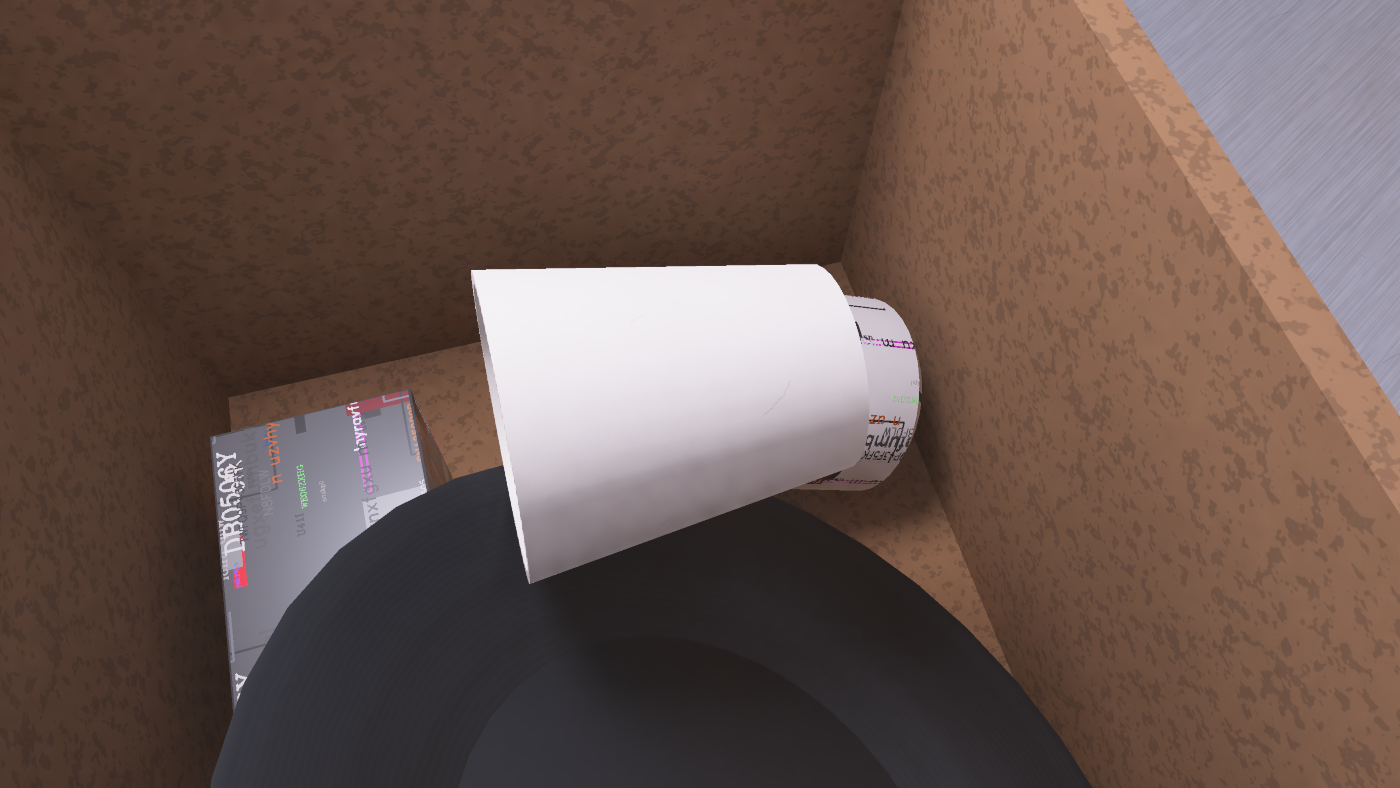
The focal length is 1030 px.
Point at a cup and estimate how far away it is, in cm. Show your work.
Location: (663, 396)
Opposite edges: (496, 427), (864, 360)
Size in pixels = sqrt((864 - 496)**2 + (427 - 360)**2) = 374 px
Actual size ~ 8.3 cm
Distance = focal length * actual size / size in pixels = 1030 * 8.3 / 374 = 22.9 cm
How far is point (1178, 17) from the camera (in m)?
0.563
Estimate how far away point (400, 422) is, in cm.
34.9
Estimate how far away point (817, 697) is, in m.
0.291
